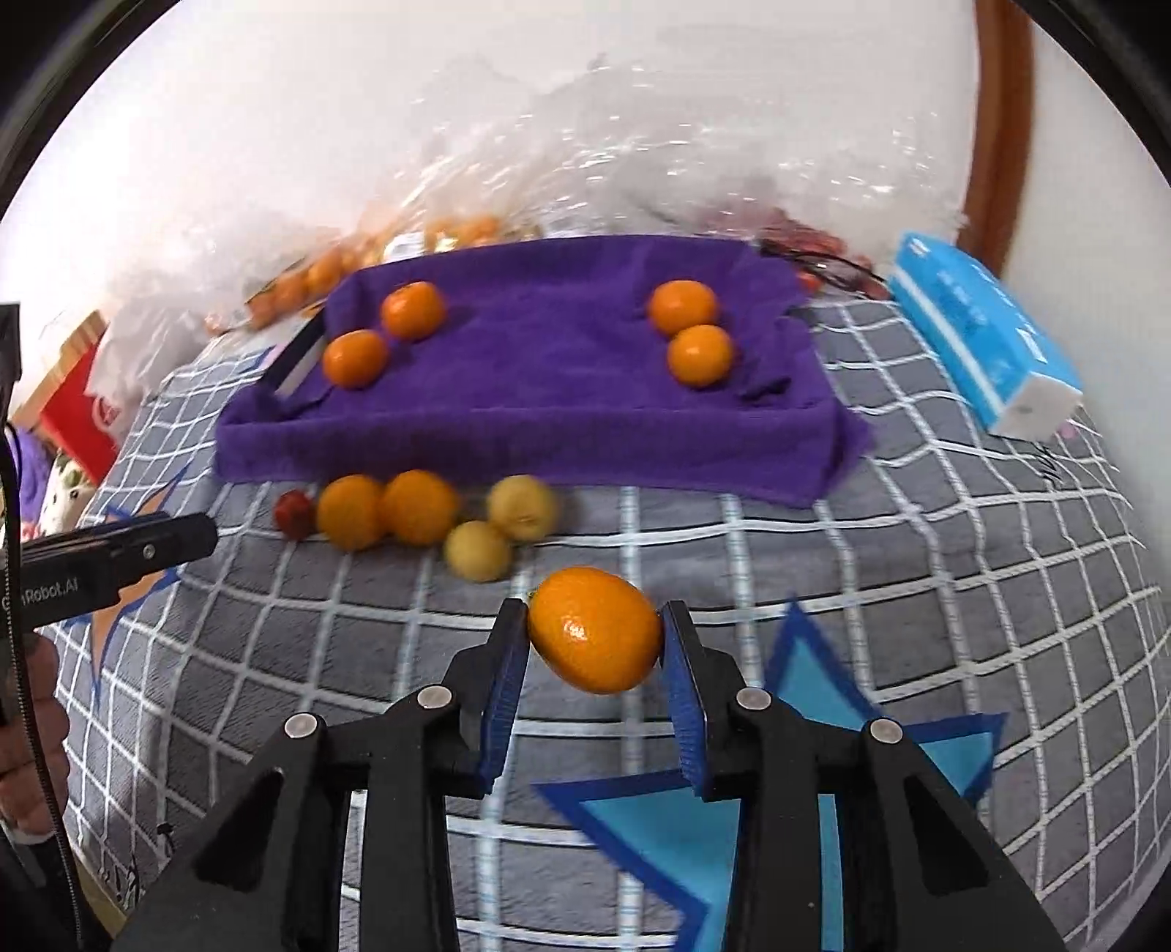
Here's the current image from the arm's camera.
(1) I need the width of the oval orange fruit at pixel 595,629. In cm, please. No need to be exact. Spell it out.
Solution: Three centimetres
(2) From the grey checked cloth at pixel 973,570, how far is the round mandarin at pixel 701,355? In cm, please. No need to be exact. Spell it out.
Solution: Seventeen centimetres
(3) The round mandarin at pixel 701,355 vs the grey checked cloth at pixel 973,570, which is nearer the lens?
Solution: The grey checked cloth
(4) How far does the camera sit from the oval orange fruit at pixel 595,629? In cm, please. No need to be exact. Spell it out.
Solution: Ten centimetres
